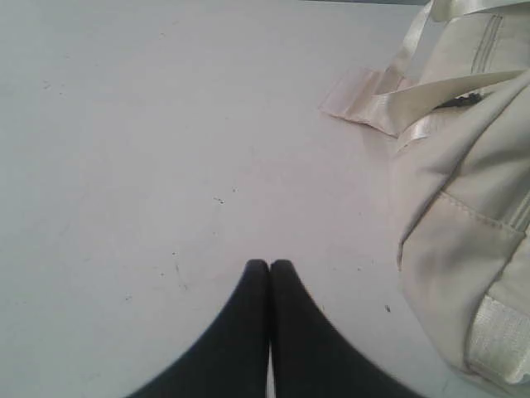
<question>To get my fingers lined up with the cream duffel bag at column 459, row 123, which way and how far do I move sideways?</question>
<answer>Right 10.9 centimeters</answer>
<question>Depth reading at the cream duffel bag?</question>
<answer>23.3 centimeters</answer>
